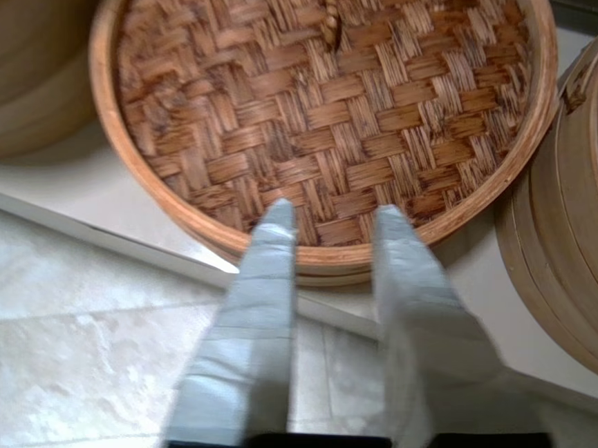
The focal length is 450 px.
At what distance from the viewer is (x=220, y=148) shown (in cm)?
26.3

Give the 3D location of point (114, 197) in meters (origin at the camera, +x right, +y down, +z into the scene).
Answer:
(-0.153, -0.022, 0.374)

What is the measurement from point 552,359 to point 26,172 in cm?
44.9

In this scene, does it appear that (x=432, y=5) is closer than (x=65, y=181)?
Yes

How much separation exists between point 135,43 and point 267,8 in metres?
0.084

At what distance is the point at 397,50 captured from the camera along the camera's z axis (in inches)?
10.55

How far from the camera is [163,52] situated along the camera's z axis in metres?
0.276

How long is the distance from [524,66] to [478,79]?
0.090 feet

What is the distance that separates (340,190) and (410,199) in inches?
1.54

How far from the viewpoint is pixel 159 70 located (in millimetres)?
274

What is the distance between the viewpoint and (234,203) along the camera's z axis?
257 millimetres

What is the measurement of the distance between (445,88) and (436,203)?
6.9 centimetres

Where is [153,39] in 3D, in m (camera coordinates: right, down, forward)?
(-0.089, -0.113, 0.278)

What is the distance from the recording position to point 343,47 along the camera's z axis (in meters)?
0.270

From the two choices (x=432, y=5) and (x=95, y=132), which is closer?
(x=432, y=5)

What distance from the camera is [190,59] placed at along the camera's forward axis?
0.274m

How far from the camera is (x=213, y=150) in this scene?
263mm

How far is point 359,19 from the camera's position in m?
0.272

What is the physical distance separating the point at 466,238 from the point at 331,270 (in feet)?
0.455

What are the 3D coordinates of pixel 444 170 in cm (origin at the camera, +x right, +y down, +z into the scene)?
(8.2, -3.0, 25.2)
